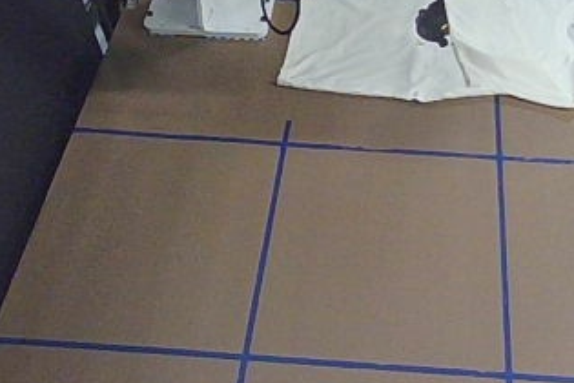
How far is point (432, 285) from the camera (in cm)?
109.0
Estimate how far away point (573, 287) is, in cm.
109.0
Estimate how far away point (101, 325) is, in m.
1.050
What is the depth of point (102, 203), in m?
1.180
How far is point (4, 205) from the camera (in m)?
1.127
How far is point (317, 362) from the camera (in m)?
1.018
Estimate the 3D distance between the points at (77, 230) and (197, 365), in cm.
33.4
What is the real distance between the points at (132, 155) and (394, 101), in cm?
50.2
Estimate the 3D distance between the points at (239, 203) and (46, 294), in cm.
33.7
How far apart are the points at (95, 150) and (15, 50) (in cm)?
21.8
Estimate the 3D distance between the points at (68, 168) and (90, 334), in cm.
33.5
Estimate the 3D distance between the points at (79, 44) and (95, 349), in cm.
64.7
